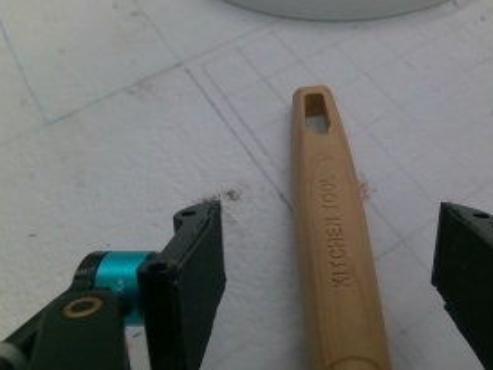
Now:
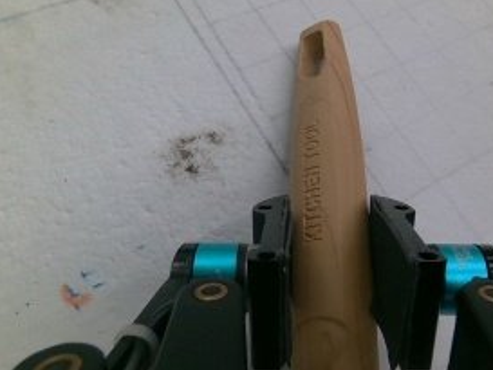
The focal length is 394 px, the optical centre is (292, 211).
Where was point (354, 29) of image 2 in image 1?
[354, 83]
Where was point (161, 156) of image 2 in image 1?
hidden
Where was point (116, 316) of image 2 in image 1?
hidden
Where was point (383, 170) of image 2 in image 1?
[390, 208]
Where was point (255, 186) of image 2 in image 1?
[270, 235]
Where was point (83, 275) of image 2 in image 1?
hidden
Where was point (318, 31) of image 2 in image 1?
[318, 90]
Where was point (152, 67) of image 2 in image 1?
[178, 140]
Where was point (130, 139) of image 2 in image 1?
[161, 204]
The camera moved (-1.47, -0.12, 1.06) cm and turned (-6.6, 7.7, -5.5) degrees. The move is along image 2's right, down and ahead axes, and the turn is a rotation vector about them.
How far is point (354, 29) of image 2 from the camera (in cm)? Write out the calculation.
In image 1: (354, 83)
Lens distortion: small
With the camera's turn undone = (354, 83) rotated by (6.6, -7.7, 5.5) degrees = (317, 37)
Parallax in x = 317 - 354 = -37 px
Pixels from centre = 317 - 292 = 25 px
Depth = (focal length * move right - pixels from centre * move ahead) / parallax = (394 * (-1.47) - 25 * 1.06) / (-37) = (-579.18 - 26.5) / (-37) = -605.68 / (-37) = 16.4 cm
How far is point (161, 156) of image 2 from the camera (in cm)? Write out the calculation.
In image 1: hidden, so can't triangulate
Estimated depth ≈ 13.0 cm
